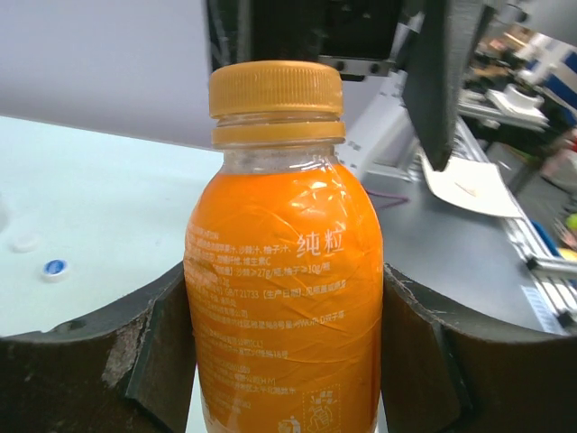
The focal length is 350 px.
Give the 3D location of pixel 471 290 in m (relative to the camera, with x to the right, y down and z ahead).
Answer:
(0.326, 0.128, 0.633)

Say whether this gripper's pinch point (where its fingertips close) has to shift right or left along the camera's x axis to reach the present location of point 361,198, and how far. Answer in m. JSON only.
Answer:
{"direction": "right", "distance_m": 0.024}

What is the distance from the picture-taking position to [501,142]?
138.4 centimetres

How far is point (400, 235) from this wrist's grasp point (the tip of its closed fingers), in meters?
0.586

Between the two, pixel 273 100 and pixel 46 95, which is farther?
pixel 46 95

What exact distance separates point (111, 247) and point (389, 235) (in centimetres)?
49.2

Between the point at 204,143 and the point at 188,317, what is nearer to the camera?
the point at 188,317

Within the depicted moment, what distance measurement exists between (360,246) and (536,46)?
1.412m

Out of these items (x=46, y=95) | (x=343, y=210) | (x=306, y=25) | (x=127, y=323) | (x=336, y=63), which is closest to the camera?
(x=127, y=323)

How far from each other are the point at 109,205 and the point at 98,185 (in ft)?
0.183

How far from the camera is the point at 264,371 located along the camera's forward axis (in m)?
0.049

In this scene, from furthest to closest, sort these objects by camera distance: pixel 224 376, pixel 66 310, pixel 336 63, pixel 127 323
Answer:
1. pixel 66 310
2. pixel 336 63
3. pixel 127 323
4. pixel 224 376

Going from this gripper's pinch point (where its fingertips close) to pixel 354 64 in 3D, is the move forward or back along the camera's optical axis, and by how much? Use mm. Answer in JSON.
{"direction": "forward", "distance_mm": 60}

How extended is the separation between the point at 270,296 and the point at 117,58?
29.98 inches

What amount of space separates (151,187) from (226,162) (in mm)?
586

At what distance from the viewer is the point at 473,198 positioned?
2.671ft

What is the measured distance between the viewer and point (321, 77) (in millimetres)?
101

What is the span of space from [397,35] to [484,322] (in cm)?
19.3

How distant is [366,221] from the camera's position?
107 millimetres

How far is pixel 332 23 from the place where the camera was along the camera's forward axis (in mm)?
203

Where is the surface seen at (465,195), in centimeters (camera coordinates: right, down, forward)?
(40.6, -5.6, 81.6)

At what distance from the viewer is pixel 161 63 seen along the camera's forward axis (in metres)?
0.696

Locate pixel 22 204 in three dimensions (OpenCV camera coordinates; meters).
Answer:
(-0.430, -0.024, 0.558)

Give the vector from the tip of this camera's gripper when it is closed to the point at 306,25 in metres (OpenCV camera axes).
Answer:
(0.009, -0.120, 0.035)

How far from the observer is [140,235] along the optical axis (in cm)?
56.4

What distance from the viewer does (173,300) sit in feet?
0.345

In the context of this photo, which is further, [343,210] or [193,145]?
[193,145]
